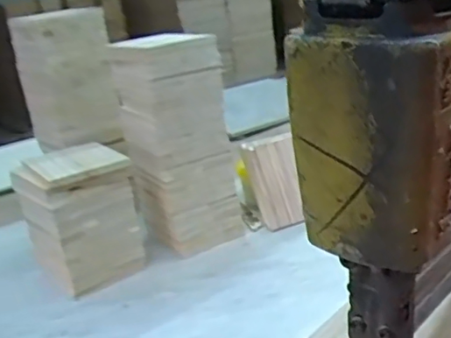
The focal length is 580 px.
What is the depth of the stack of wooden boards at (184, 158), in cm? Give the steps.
Endpoints: (159, 34), (204, 250)
Physical span ≈ 27.2 cm
Span in the image = √((204 − 159)² + (250 − 34)²) = 221 px
Distance from the camera = focal length × physical span ÷ span in the image = 580 × 27.2 ÷ 221 = 71.4 cm
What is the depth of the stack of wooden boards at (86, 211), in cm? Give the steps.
Endpoints: (62, 149), (108, 284)
Physical span ≈ 16.3 cm
Span in the image = √((108 − 62)² + (284 − 149)²) = 143 px
Distance from the camera = focal length × physical span ÷ span in the image = 580 × 16.3 ÷ 143 = 66.1 cm
